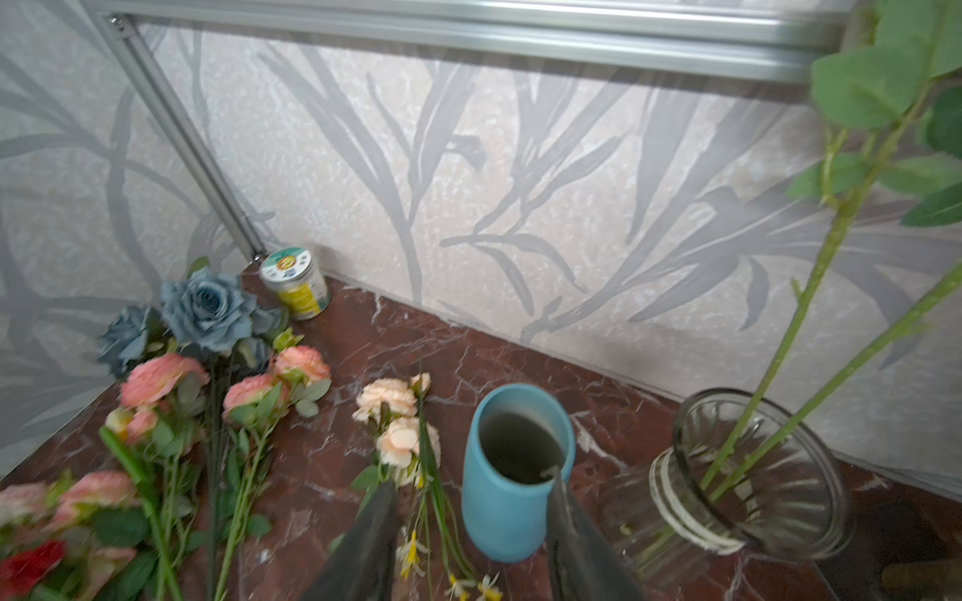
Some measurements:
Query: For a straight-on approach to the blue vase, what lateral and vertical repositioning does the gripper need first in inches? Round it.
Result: 1 inch to the right; 5 inches down
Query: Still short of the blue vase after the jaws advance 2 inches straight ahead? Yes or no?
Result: yes
